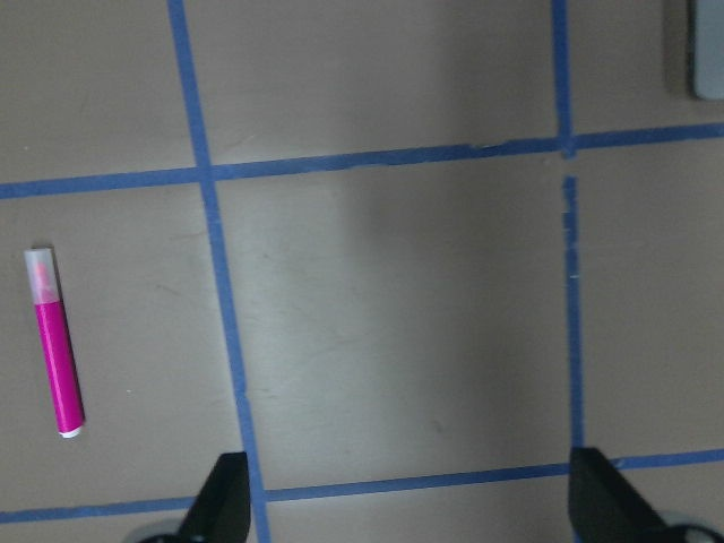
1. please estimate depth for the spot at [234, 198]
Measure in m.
It's 0.332 m away.
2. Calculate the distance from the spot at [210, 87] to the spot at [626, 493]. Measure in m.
The distance is about 0.301 m.
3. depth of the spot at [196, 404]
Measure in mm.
That's 362 mm.
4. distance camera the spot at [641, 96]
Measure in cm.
It's 32.4 cm away.
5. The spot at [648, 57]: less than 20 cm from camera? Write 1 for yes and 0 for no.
0
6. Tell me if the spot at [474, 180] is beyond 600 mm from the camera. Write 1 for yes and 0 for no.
0
